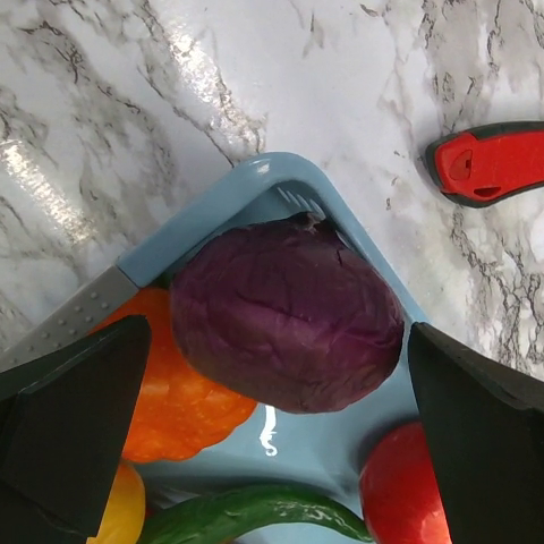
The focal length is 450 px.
> You're trying to reach the red tomato at x=399, y=490. Move left or right?
Right.
> Checking: how far is the red tomato at x=399, y=490 from my camera right now, in inches?
8.9 in.
